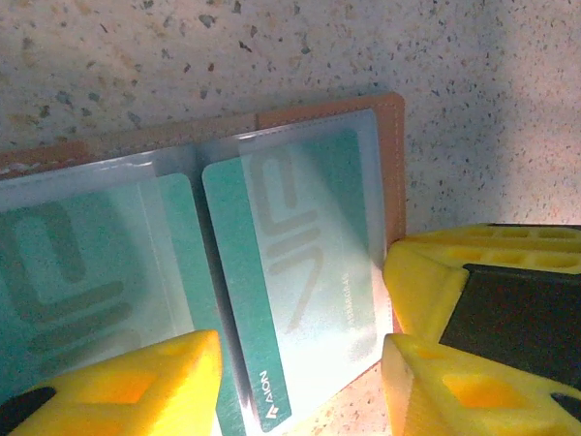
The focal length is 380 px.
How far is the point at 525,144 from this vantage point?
0.649ft

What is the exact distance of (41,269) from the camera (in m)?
0.08

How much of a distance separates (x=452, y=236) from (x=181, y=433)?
0.348ft

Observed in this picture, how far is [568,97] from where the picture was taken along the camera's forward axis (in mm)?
217

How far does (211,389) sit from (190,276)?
2.7 cm

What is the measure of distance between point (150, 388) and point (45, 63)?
71 mm

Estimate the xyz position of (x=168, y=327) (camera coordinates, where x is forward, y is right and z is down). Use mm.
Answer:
(95, -31, 28)

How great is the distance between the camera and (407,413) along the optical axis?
74 millimetres

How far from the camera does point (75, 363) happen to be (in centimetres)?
8.5

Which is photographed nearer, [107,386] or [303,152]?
[107,386]

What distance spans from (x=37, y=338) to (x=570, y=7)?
0.28m

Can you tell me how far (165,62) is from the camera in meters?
0.09

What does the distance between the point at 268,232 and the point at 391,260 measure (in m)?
0.05

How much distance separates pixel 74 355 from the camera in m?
0.09

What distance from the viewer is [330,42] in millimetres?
120

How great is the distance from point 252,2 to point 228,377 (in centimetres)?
10.6

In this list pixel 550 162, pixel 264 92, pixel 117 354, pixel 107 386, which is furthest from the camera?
pixel 550 162

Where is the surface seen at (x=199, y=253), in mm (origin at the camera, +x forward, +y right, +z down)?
(98, -23, 9)

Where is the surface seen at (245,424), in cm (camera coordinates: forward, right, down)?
(11.4, -1.4, 6.2)

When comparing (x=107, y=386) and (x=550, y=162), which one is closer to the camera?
(x=107, y=386)

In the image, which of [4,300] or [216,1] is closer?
[4,300]

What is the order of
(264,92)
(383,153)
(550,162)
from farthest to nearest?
(550,162)
(383,153)
(264,92)

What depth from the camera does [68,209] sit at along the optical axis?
0.08 meters
